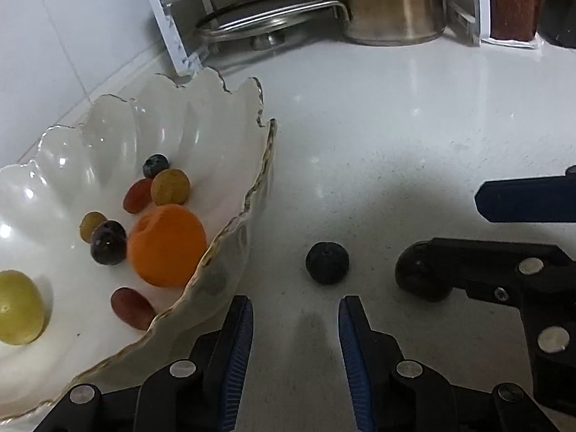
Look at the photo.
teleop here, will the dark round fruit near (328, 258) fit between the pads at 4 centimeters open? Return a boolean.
True

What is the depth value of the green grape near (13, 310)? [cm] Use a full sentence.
Relative to the camera, the green grape near (13, 310) sits at a depth of 15.0 centimeters.

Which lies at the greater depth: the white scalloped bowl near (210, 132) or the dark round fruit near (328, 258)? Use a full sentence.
In terms of distance to the camera, between the white scalloped bowl near (210, 132) and the dark round fruit near (328, 258) the larger belongs to the white scalloped bowl.

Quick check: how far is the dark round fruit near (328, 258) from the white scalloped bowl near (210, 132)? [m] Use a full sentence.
As the crow flies, the dark round fruit near (328, 258) to the white scalloped bowl near (210, 132) is 0.130 meters.

